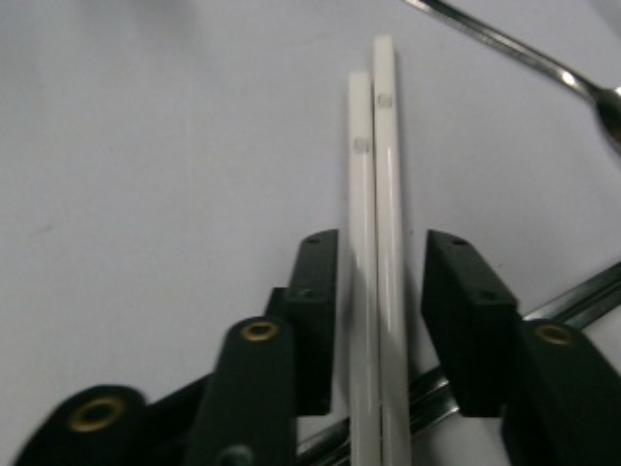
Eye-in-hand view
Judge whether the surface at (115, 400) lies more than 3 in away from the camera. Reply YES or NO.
NO.
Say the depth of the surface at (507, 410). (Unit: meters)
0.062 m.
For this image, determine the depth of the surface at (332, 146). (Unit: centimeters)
13.2 cm.
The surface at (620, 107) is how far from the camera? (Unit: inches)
4.9 in.
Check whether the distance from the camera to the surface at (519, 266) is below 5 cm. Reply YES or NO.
NO.
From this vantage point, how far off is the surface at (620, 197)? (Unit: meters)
0.118 m.
